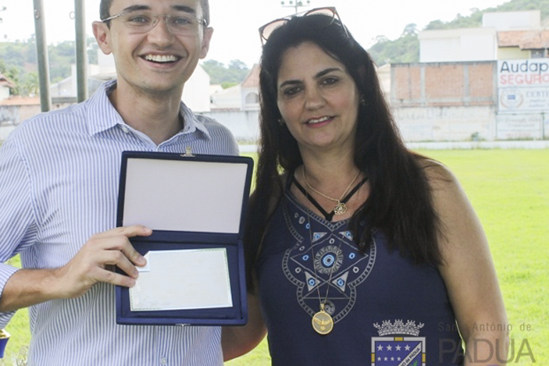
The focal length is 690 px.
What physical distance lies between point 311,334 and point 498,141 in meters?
31.2

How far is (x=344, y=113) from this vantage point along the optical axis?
81.8 inches

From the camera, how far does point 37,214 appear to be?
166 cm

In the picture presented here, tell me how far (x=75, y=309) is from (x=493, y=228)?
1342cm

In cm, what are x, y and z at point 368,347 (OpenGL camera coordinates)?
(26, -46, -194)

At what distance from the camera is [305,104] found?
6.76ft

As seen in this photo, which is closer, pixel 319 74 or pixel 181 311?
pixel 181 311

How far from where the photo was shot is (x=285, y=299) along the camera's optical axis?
2.01 metres

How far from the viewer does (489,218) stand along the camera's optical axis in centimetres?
1507

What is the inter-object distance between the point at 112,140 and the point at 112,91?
0.68 ft

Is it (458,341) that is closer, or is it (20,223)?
(20,223)

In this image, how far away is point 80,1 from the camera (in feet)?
9.51

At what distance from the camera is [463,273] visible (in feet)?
6.54

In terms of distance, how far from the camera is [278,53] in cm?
213

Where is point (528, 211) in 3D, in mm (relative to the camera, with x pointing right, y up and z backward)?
(5989, -663, -16495)

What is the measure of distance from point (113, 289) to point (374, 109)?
99cm

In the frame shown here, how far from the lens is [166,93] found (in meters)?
1.77

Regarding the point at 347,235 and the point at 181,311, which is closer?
the point at 181,311

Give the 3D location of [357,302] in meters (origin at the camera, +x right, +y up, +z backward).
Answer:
(0.23, -0.34, -1.95)

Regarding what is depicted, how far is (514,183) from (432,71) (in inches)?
577

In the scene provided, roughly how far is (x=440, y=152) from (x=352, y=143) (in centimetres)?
2697
